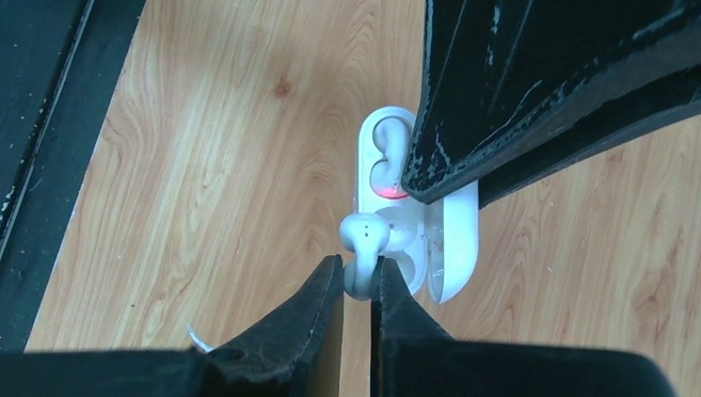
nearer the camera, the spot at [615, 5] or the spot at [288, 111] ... the spot at [615, 5]
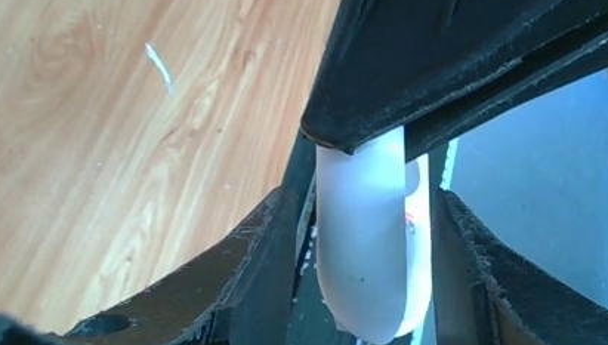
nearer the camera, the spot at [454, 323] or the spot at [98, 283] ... the spot at [454, 323]
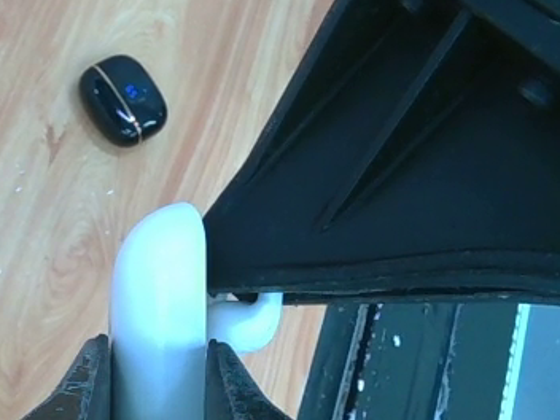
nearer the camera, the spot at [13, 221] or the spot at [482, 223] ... the spot at [482, 223]
